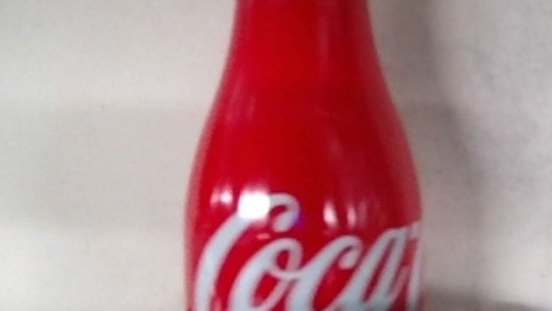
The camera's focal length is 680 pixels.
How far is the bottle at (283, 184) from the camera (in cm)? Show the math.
Real size ≈ 4.4 cm
Opposite edges: (191, 184), (417, 184)
Apparent size = 417 - 191 = 226 px
Depth = focal length × real size / apparent size = 680 × 4.4 / 226 = 13.2 cm
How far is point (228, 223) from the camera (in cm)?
12.4
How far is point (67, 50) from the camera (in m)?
0.194
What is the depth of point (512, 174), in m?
0.171
